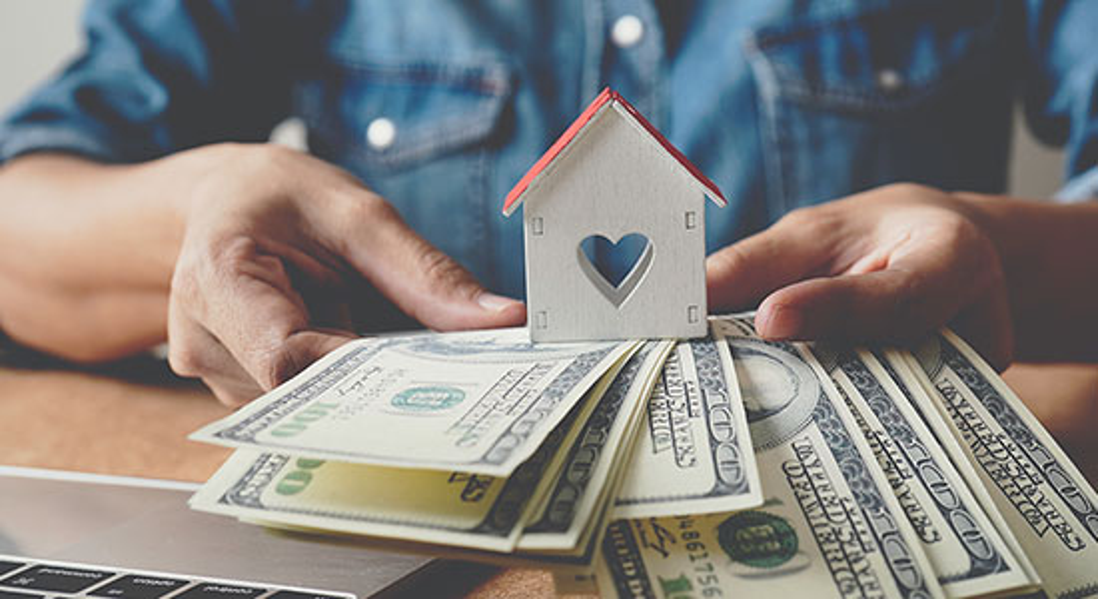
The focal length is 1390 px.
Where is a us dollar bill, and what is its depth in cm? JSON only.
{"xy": [398, 490], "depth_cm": 41.4}
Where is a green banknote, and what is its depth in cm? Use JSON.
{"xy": [424, 402], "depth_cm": 44.9}
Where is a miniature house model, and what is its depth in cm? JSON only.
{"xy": [613, 210], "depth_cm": 47.6}
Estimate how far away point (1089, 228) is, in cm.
63.0
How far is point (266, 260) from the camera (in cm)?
52.9
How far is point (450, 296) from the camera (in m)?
0.51
